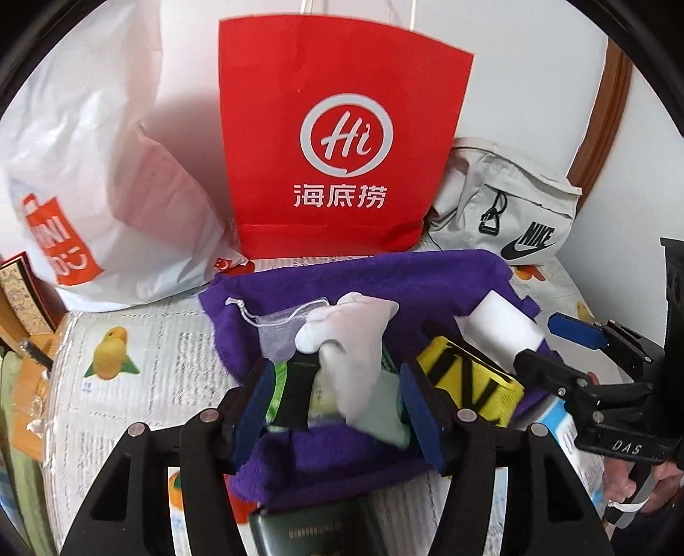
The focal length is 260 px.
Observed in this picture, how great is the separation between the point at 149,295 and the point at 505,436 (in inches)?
11.69

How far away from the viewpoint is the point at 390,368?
0.236 m

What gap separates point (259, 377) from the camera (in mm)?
100

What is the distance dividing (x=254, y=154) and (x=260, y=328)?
16.3 cm

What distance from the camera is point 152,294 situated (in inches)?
8.74

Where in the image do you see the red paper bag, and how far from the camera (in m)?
[342, 141], 0.210 m

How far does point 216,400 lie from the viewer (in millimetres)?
201

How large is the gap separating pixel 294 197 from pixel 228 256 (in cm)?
11.1

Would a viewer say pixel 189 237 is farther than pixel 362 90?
Yes

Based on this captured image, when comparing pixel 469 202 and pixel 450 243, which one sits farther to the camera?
pixel 450 243

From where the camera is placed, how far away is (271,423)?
167mm

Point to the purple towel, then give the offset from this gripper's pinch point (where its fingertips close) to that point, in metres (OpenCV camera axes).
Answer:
[385, 282], offset (0.055, -0.051, 0.167)

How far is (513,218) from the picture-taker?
0.299 m

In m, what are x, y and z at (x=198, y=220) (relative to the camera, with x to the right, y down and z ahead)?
(-0.143, -0.078, 0.235)

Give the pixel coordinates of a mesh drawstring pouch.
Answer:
(278, 325)

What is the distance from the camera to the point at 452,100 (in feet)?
0.599

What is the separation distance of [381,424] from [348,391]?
4.6 cm

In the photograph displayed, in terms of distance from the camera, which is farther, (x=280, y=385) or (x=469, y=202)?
(x=469, y=202)

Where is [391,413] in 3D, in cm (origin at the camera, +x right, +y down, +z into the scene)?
(3.9, 8.5, 17.6)

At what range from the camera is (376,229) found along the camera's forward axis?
0.982 ft
